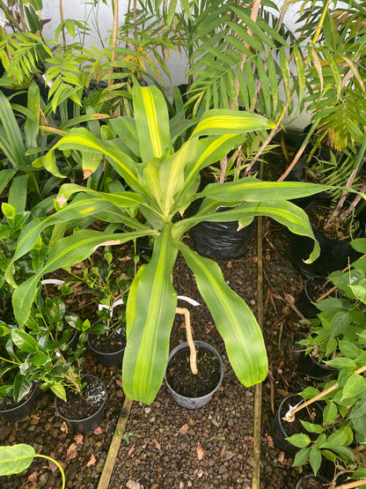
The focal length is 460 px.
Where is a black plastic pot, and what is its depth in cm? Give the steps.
Location: (325, 257)
Endpoints: (287, 251), (358, 256)
Size in the image = √((358 - 287)² + (256 - 251)²) = 71 px
Physical size ≈ 24.5 cm
Depth = focal length · physical size / size in the image = 460 · 24.5 / 71 = 158.7 cm
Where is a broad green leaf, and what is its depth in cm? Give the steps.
Location: (150, 323)
Endpoints: (138, 399), (164, 226)
Size in the image = √((164 - 138)² + (399 - 226)²) = 175 px
Physical size ≈ 34.9 cm
Depth = focal length · physical size / size in the image = 460 · 34.9 / 175 = 91.7 cm
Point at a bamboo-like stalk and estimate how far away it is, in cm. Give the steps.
Location: (189, 338)
Endpoints: (183, 307), (196, 374)
Size in the image = √((196 - 183)² + (374 - 307)²) = 68 px
Physical size ≈ 18.2 cm
Depth = focal length · physical size / size in the image = 460 · 18.2 / 68 = 123.1 cm
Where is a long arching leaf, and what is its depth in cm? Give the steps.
Location: (230, 320)
Endpoints: (180, 242), (261, 380)
Size in the image = √((261 - 180)² + (380 - 242)²) = 160 px
Physical size ≈ 32.2 cm
Depth = focal length · physical size / size in the image = 460 · 32.2 / 160 = 92.6 cm
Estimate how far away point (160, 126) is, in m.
1.075
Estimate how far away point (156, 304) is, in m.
0.934
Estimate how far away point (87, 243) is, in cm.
99.4
